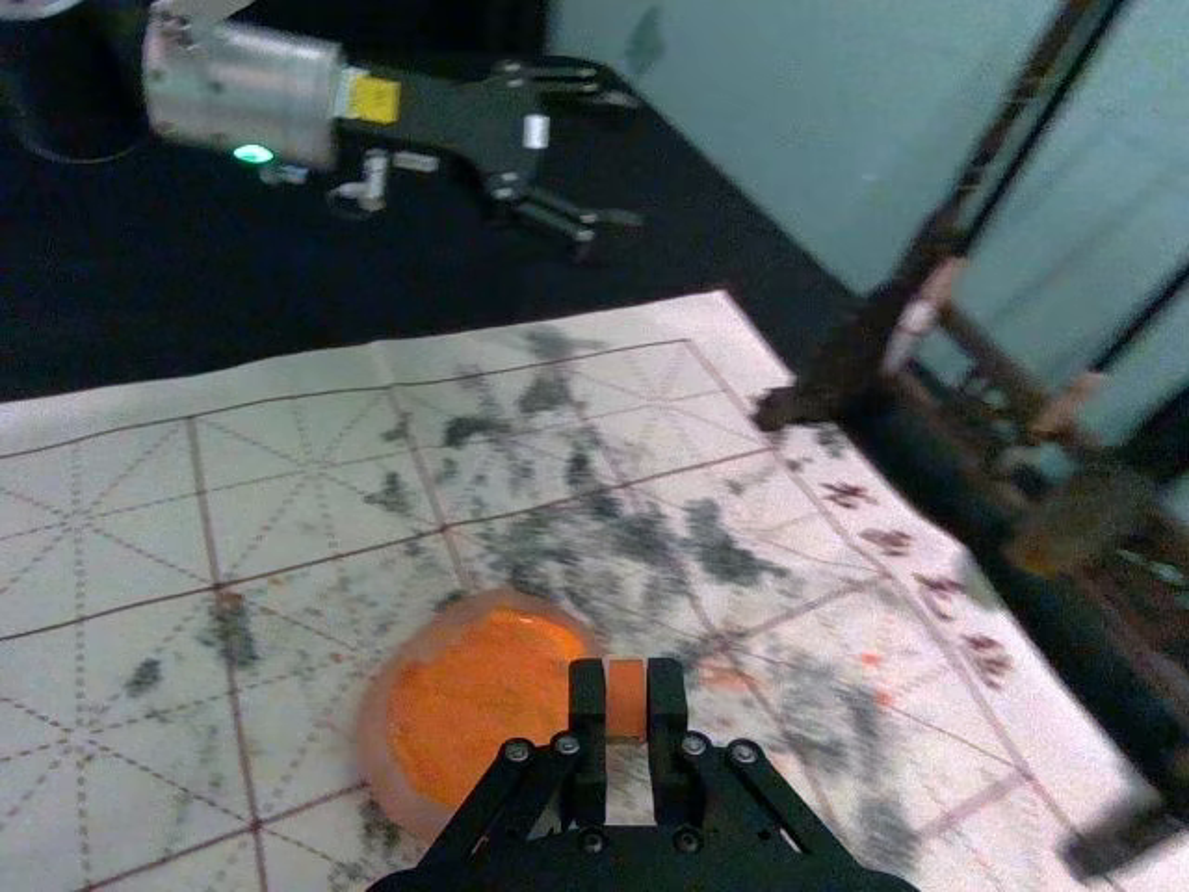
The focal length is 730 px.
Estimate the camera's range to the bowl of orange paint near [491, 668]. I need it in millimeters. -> 289
